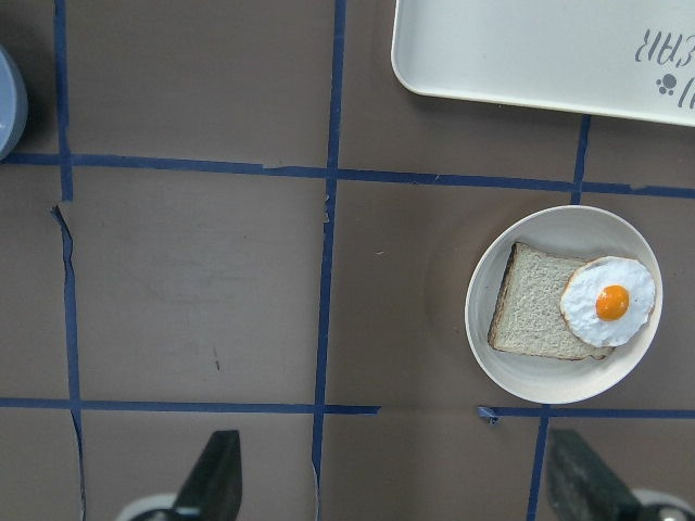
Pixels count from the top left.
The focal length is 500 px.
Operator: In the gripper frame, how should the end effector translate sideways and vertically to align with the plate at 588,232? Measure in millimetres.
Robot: 217 millimetres right / 49 millimetres up
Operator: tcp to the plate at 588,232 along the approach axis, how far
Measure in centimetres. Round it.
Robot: Approximately 34 centimetres
